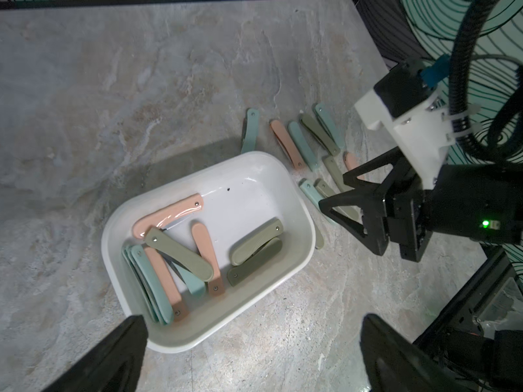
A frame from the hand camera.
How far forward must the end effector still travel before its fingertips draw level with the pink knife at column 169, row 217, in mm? The forward distance from the fingertips along the tool axis to the pink knife at column 169, row 217 is 196 mm.
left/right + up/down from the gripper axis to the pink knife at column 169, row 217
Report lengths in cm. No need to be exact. To center the pink knife at column 169, row 217 on the tool axis, the gripper moves 11 cm left and 7 cm down.
